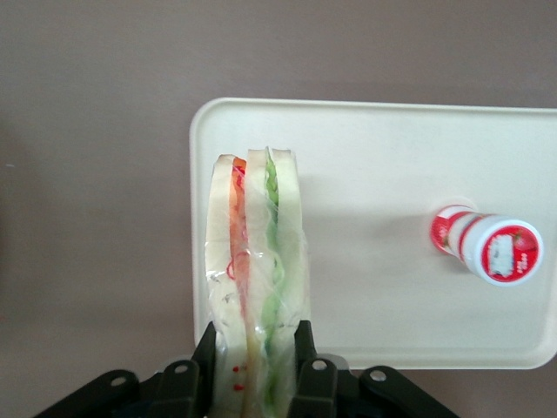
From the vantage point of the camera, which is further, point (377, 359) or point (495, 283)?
point (377, 359)

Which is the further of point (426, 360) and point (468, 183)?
point (426, 360)

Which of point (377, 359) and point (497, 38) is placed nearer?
point (497, 38)

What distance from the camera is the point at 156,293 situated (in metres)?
0.339

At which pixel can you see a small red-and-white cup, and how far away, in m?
(489, 248), 0.249 m

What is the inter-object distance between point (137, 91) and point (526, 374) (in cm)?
49.2

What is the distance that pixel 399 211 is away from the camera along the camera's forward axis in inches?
12.96

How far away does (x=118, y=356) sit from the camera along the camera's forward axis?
1.147ft

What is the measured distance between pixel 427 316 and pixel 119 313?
317 mm

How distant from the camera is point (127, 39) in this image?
29.9 centimetres

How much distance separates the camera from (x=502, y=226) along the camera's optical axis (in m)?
0.246

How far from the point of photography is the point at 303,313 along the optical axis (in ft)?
0.435

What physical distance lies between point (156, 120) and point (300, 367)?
10.72 inches

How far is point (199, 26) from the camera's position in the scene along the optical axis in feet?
0.979

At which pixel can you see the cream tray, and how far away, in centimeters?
(365,157), 31.9 centimeters

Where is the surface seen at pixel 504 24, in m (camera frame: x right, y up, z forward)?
(0.203, 0.172, 0.306)

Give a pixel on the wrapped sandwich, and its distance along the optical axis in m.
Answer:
[258, 262], 0.133 m

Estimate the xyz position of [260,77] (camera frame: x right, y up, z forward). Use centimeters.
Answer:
(-1.9, 12.4, 30.7)

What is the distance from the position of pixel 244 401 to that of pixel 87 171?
0.934ft

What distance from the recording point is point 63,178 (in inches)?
12.50
